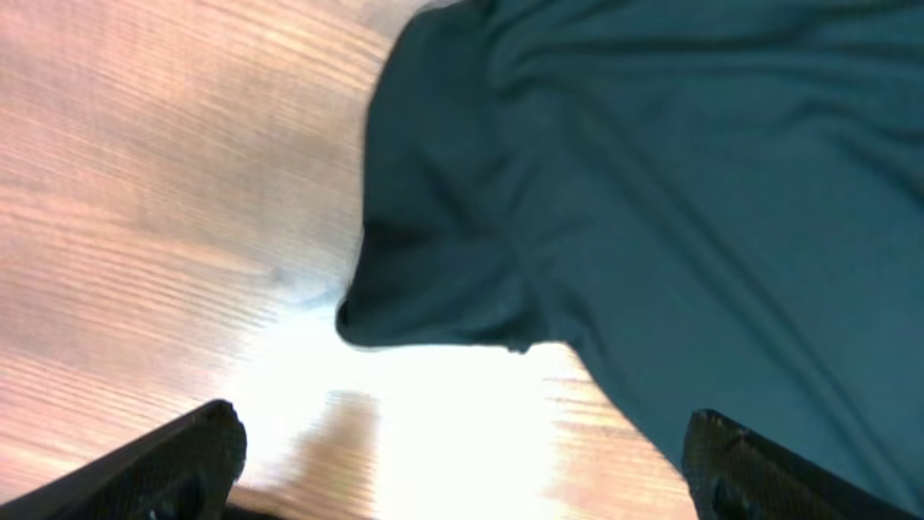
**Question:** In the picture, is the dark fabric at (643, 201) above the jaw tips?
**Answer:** Yes

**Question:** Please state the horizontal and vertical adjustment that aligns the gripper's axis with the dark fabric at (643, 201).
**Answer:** Right 11.9 cm, down 2.9 cm

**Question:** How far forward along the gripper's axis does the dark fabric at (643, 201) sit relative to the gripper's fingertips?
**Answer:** 22.5 cm

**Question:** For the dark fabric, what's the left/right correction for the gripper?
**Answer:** Right 11.9 cm

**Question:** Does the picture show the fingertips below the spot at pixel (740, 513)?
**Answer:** No

